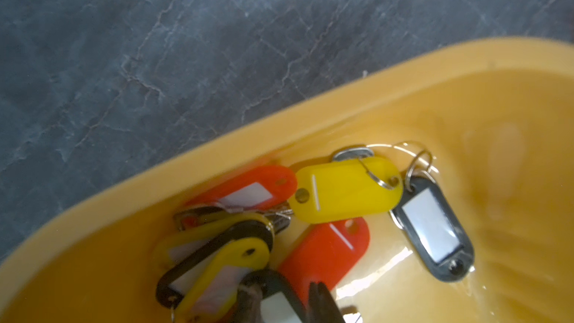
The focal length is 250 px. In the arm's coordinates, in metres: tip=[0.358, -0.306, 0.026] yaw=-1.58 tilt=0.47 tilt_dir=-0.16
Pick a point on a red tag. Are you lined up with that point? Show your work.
Red tag: pixel (334, 245)
Going straight down, the gripper lands at: (284, 291)
Error right in the image ≈ 0.022 m
Error up in the image ≈ 0.014 m
Image right, in the arm's axes = (cos(yaw), sin(yaw)) = (cos(-1.58), sin(-1.58)) = (-0.009, -1.000)
Image up, in the arm's axes = (-sin(yaw), cos(yaw)) = (1.000, -0.009)
Move = error right · image right + error up · image up = 0.022 · (-0.009, -1.000) + 0.014 · (1.000, -0.009) = (0.014, -0.022) m
Target = tip + move = (0.358, -0.306) + (0.014, -0.022) = (0.372, -0.328) m
Length of the move = √(0.014² + (-0.022)²) = 0.026 m
Lined up (within 0.02 m)? 0.026 ≥ 0.02, so no
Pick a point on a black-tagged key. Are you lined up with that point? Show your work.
Black-tagged key: pixel (423, 214)
Going straight down, the gripper lands at: (284, 291)
Error right in the image ≈ 0.060 m
Error up in the image ≈ 0.026 m
Image right, in the arm's axes = (cos(yaw), sin(yaw)) = (cos(-1.58), sin(-1.58)) = (-0.009, -1.000)
Image up, in the arm's axes = (-sin(yaw), cos(yaw)) = (1.000, -0.009)
Move = error right · image right + error up · image up = 0.060 · (-0.009, -1.000) + 0.026 · (1.000, -0.009) = (0.025, -0.060) m
Target = tip + move = (0.358, -0.306) + (0.025, -0.060) = (0.383, -0.366) m
Length of the move = √(0.025² + (-0.060)²) = 0.065 m
Lined up (within 0.02 m)? 0.065 ≥ 0.02, so no
